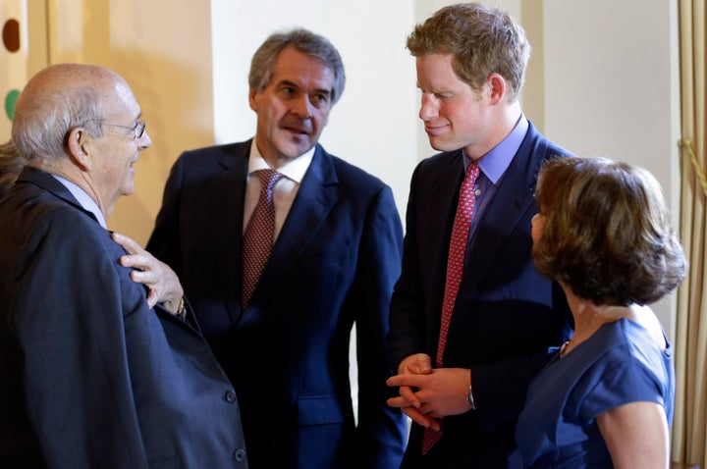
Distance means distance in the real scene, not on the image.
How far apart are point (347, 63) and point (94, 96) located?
6.18 ft

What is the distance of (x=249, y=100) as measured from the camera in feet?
10.0

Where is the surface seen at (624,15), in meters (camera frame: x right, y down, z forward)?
(1.01, -0.82, 3.52)

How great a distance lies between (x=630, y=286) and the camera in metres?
1.74

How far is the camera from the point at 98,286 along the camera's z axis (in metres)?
1.90

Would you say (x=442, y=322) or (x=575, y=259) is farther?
(x=442, y=322)

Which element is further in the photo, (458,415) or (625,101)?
(625,101)

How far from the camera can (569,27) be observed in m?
3.70

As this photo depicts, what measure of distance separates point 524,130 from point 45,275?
1161mm

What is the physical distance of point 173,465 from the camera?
2031 mm

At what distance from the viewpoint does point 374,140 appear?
155 inches

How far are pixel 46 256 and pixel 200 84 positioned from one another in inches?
64.2

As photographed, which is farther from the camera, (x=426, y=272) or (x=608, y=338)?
(x=426, y=272)

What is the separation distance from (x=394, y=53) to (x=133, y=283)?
2.23 metres

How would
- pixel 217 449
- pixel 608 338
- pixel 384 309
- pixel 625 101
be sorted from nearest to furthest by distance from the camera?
pixel 608 338 → pixel 217 449 → pixel 384 309 → pixel 625 101

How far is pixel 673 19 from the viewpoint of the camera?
338cm

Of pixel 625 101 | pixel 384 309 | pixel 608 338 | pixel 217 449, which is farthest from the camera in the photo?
pixel 625 101

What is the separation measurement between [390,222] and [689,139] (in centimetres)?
121

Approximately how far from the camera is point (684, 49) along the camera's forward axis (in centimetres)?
338

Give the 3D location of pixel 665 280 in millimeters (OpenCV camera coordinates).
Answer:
(576, 84, 1745)

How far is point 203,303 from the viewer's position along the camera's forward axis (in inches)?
113

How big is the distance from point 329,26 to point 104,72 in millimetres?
1752

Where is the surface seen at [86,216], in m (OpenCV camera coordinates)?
(-0.56, -0.04, 1.98)
